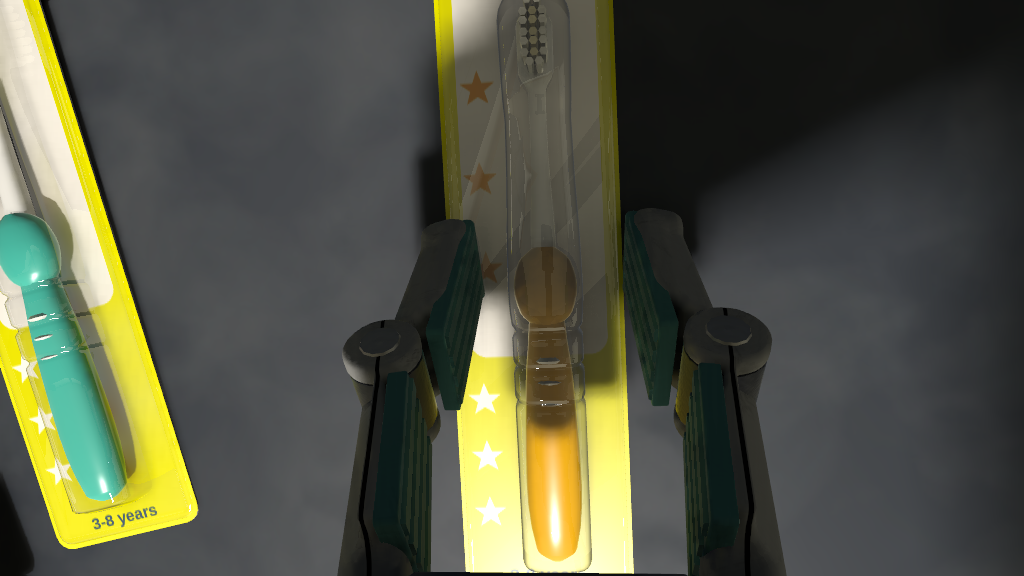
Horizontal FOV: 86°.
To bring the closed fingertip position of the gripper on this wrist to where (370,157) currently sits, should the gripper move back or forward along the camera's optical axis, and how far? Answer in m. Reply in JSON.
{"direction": "forward", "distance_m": 0.025}

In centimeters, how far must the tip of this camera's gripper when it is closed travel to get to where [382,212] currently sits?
5.8

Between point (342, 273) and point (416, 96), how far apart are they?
0.056 meters

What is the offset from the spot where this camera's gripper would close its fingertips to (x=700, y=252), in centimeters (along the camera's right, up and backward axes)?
(4.3, 0.9, -1.9)

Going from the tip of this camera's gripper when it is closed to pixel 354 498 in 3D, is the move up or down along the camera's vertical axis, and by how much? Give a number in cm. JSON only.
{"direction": "down", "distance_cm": 3.4}

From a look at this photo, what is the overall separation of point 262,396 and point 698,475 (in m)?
0.136

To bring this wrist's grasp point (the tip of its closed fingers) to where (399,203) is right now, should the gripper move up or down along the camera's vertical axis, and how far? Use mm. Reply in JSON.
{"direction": "up", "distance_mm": 24}

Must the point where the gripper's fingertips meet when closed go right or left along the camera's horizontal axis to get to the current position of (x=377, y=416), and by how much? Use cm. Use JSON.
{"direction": "left", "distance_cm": 3.2}

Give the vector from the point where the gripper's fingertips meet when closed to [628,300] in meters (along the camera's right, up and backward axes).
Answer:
(0.020, -0.004, -0.004)

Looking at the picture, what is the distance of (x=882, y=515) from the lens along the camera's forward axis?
155 millimetres

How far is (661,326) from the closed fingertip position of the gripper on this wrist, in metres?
0.038

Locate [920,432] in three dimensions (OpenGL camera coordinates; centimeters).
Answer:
(11.4, -4.0, -15.3)

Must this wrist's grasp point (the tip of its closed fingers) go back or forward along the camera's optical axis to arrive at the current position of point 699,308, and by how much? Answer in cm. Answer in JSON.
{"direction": "back", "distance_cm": 3.0}

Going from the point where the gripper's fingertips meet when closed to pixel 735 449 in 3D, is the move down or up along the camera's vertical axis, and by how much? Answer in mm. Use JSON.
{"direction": "down", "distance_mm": 24}

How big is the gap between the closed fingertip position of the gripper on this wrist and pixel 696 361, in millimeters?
47

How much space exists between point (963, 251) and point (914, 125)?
3.7 centimetres

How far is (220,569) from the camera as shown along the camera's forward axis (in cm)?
17.4

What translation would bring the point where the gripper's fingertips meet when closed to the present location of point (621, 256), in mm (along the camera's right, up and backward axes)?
(21, 8, -20)

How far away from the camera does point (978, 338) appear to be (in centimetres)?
15.0

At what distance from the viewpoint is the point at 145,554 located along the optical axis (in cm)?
17.5
